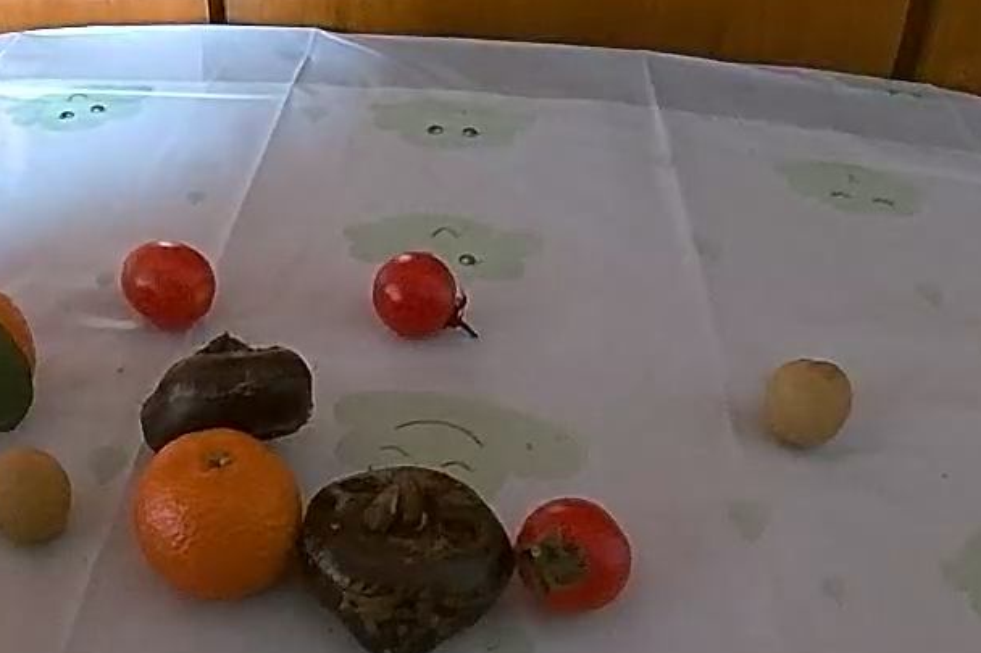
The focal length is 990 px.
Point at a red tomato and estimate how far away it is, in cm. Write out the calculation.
Position in the image: (571, 557)
Edge pixels: (574, 499), (574, 611)
Size in pixels = 611 - 499 = 112 px
Actual size ≈ 2.6 cm
Depth = focal length × actual size / size in pixels = 990 × 2.6 / 112 = 23.0 cm
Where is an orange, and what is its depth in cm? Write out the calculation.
Position in the image: (213, 507)
Edge pixels: (131, 514), (300, 514)
Size in pixels = 300 - 131 = 169 px
Actual size ≈ 3.8 cm
Depth = focal length × actual size / size in pixels = 990 × 3.8 / 169 = 22.3 cm
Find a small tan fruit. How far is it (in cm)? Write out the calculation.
Position in the image: (25, 484)
Edge pixels: (25, 447), (25, 545)
Size in pixels = 545 - 447 = 98 px
Actual size ≈ 2.4 cm
Depth = focal length × actual size / size in pixels = 990 × 2.4 / 98 = 24.2 cm
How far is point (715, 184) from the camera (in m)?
0.382
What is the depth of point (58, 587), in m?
0.229
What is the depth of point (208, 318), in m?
0.311
